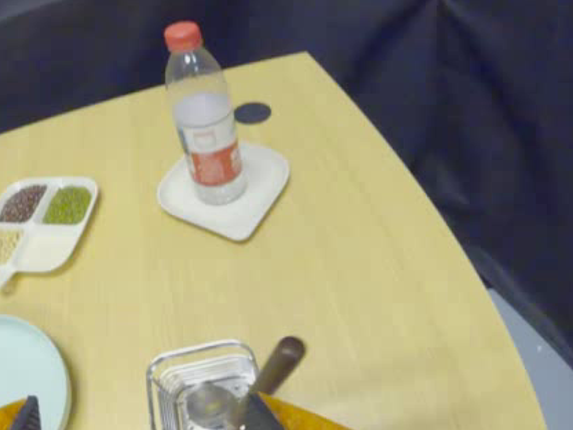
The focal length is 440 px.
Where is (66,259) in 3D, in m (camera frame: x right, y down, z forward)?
(-0.242, 0.059, 0.450)

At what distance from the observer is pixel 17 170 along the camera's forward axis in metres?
0.598

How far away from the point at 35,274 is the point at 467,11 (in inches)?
36.09

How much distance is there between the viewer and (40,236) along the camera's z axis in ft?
1.558

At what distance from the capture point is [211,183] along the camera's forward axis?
480 mm

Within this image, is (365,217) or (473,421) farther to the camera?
(365,217)

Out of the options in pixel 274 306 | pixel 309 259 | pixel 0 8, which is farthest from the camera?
pixel 0 8

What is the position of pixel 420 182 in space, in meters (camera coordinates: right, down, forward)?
(0.374, -0.097, 1.175)

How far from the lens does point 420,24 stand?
849 millimetres

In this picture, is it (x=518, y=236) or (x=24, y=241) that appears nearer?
(x=24, y=241)

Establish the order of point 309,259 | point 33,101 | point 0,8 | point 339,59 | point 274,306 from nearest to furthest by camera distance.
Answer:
point 274,306 → point 309,259 → point 0,8 → point 33,101 → point 339,59

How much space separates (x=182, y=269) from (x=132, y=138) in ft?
0.960

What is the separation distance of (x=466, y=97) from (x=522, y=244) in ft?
1.310

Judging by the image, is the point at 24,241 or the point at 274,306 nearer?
the point at 274,306

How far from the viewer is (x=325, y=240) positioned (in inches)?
18.58

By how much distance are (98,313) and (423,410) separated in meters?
0.335

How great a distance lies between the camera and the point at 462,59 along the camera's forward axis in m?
0.842

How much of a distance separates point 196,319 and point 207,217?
0.140 m

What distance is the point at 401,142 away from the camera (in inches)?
42.38

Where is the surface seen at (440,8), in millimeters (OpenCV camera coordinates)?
(363, -480, 806)

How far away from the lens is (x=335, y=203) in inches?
20.04

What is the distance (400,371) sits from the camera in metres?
0.361

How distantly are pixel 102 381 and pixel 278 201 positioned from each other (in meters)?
0.293
